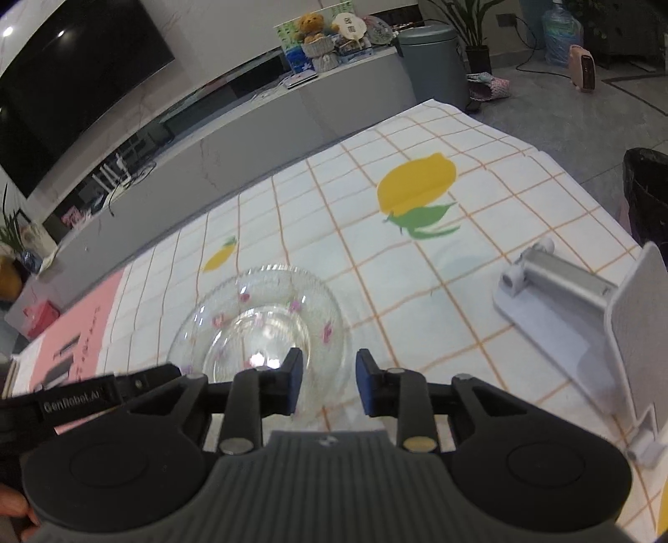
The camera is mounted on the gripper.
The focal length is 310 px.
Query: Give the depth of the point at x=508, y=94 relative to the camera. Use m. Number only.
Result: 1.119
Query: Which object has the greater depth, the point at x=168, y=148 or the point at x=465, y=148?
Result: point at x=168, y=148
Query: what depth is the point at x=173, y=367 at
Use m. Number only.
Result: 0.174
